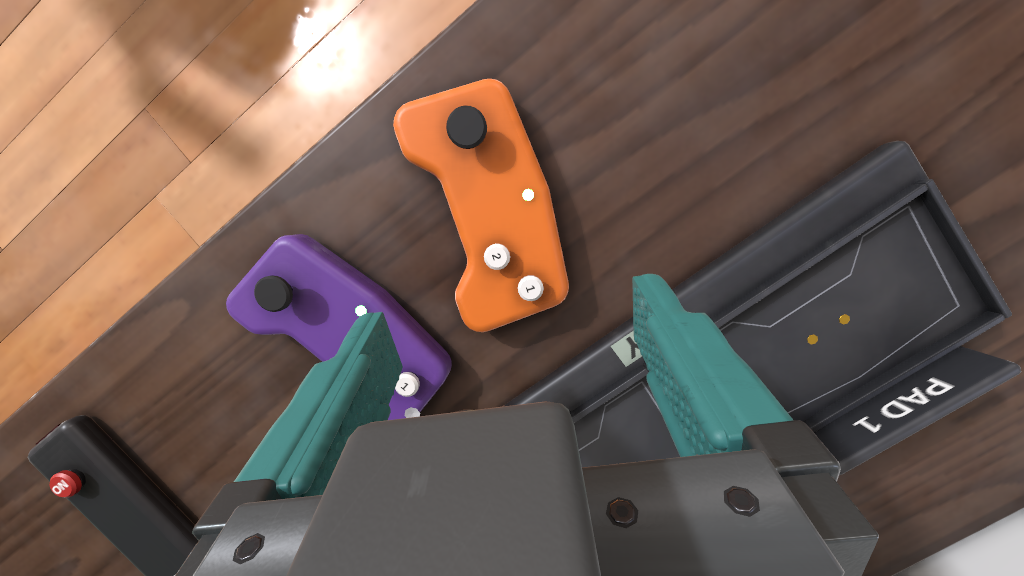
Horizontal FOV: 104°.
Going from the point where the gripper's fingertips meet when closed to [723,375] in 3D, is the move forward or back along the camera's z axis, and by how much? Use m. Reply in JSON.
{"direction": "back", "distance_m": 0.062}

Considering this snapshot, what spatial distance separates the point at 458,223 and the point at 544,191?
0.050 meters

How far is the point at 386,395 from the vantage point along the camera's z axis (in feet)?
0.477

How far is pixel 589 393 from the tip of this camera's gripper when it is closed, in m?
0.110

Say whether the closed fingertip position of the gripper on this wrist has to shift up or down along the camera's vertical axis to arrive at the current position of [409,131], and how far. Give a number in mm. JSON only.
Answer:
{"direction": "up", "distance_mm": 98}

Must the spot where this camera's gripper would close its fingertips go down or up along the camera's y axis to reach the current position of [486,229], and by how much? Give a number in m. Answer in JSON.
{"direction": "up", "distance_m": 0.046}

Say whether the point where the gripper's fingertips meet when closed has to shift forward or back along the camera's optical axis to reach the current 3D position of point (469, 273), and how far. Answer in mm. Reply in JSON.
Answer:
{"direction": "forward", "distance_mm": 69}

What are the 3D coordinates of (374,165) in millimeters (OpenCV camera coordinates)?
(-83, -74, 240)

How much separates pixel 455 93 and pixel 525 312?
12.3 cm

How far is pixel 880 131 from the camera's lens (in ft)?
0.733

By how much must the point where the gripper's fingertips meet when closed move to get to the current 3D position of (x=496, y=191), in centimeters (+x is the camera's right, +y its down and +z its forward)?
(-0.8, -6.6, 5.9)

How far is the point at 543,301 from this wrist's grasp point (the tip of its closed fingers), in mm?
71

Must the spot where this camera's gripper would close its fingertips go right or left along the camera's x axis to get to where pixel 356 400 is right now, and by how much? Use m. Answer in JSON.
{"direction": "left", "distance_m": 0.048}

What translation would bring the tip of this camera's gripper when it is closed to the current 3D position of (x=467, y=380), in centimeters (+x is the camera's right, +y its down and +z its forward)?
(-2.9, 4.7, 10.5)

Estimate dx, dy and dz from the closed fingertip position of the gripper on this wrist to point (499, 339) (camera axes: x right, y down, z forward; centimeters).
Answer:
(-0.7, 1.9, 9.9)

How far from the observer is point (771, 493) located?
0.198ft

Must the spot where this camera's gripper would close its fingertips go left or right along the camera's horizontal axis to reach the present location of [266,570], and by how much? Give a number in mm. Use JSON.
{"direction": "left", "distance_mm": 38}

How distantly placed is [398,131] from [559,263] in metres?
0.112

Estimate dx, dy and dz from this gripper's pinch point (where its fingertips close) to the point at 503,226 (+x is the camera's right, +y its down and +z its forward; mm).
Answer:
(-4, -48, 62)

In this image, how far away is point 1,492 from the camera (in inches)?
11.68
